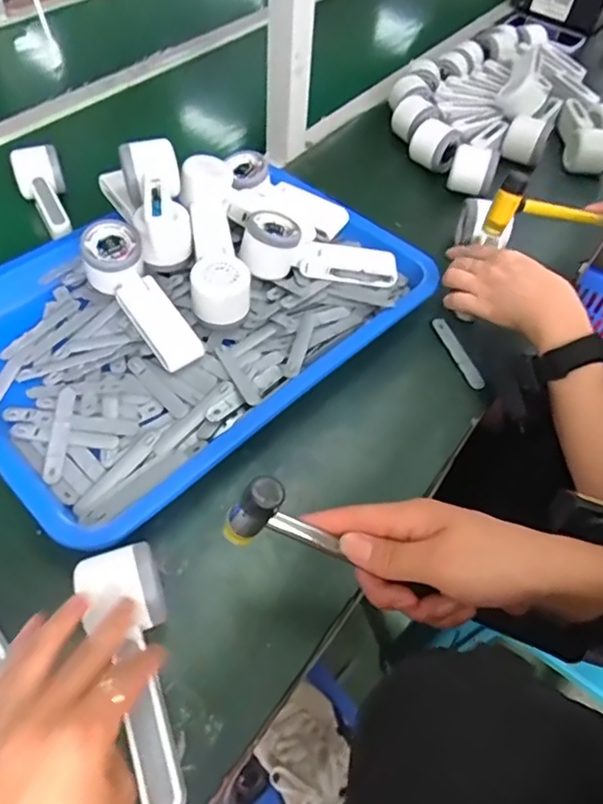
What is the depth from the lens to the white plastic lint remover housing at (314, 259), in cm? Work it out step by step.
Opposite edges: (240, 246), (394, 257)
Actual span parallel to the image plane ≈ 16.5 cm
Span in the image = √((394 - 240)² + (257 - 246)²) = 154 px
Focal length ≈ 580 px
Distance from the camera = focal length · actual span / span in the image = 580 · 16.5 / 154 = 62.1 cm
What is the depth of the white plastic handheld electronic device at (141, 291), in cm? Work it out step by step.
Opposite edges: (93, 224), (179, 369)
Actual span parallel to the image plane ≈ 16.8 cm
Span in the image = √((179 - 93)² + (369 - 224)²) = 169 px
Distance from the camera = focal length · actual span / span in the image = 580 · 16.8 / 169 = 57.7 cm
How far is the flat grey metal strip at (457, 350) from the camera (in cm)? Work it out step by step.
Opposite edges: (434, 318), (481, 389)
Actual span parallel to the image plane ≈ 8.7 cm
Span in the image = √((481 - 434)² + (389 - 318)²) = 85 px
Distance from the camera = focal length · actual span / span in the image = 580 · 8.7 / 85 = 59.4 cm
